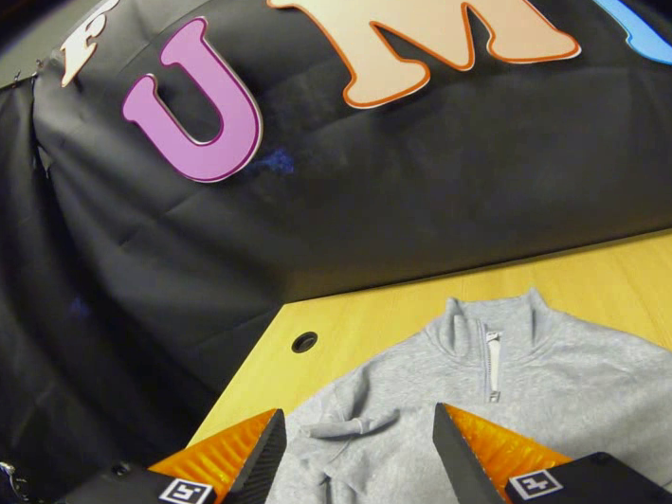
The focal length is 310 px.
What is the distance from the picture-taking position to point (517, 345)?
0.947 ft

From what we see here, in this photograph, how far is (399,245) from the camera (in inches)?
19.08

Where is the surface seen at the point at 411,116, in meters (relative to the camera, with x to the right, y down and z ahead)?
(0.099, -0.213, 0.368)

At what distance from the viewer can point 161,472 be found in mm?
67

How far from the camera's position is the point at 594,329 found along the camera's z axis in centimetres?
23.2

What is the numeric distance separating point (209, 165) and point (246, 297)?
1.036 ft

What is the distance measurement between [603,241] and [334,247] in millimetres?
464

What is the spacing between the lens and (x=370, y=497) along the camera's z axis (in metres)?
0.194

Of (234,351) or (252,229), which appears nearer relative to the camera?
(252,229)

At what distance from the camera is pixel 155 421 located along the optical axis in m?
0.680

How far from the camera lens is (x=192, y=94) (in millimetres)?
390

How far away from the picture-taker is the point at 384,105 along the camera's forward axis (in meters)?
0.370

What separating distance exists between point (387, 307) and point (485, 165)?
30.2 cm

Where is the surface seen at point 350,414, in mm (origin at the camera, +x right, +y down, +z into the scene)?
(14, 216, 311)

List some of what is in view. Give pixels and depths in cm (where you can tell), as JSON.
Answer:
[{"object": "light grey zip-neck sweatshirt", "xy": [542, 394], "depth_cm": 21.3}, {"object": "yellow wooden table", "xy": [648, 287]}]

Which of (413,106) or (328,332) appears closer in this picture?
(413,106)

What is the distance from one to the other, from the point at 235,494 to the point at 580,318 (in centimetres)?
37.2

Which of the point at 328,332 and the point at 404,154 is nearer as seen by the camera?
the point at 404,154
